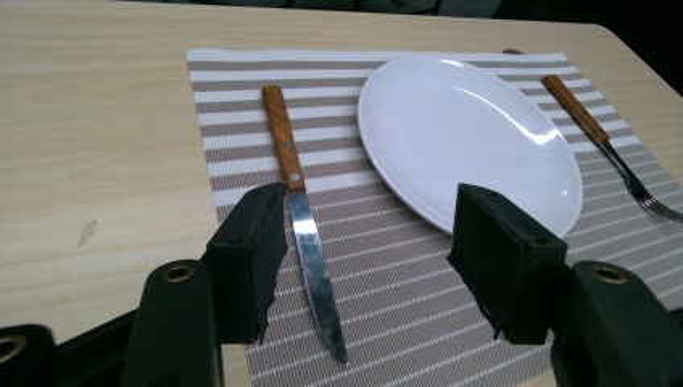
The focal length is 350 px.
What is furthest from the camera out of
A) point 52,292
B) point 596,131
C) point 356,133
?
point 596,131

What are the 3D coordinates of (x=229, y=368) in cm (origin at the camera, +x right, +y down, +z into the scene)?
(-5.6, 8.8, 17.5)

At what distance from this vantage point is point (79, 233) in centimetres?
19.1

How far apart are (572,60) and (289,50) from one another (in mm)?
373

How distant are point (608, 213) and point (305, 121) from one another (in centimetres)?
27.8

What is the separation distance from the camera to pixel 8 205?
0.190 metres

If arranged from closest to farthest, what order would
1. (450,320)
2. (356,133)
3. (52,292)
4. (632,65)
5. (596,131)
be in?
(52,292) → (450,320) → (356,133) → (596,131) → (632,65)

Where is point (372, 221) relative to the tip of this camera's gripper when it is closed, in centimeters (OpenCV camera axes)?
(1.2, 1.2, 12.9)

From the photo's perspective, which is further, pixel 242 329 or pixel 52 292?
pixel 52 292

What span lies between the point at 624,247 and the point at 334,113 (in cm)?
26.8

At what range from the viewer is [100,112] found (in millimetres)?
235

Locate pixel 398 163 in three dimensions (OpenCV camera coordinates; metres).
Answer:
(0.044, -0.023, 0.269)

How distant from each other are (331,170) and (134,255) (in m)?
0.135

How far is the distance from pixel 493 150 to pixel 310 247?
0.627 feet

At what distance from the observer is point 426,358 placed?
0.664 feet

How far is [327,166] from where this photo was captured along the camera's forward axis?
0.844ft

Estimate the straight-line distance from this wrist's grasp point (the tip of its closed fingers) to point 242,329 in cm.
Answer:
5.4

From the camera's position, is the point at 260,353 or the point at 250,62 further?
the point at 250,62

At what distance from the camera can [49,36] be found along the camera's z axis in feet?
0.844

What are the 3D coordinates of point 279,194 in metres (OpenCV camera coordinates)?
(-0.017, 0.000, 0.095)

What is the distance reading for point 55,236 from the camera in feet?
0.614

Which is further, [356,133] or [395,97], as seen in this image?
[395,97]

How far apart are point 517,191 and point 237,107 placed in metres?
0.235

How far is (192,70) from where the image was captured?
27.5cm

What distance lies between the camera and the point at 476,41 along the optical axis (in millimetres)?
414

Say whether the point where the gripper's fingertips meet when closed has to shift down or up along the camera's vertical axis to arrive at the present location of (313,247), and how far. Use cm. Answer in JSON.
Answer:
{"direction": "down", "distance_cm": 2.6}

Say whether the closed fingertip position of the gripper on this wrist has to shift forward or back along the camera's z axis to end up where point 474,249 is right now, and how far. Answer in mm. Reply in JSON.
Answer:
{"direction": "back", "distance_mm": 23}
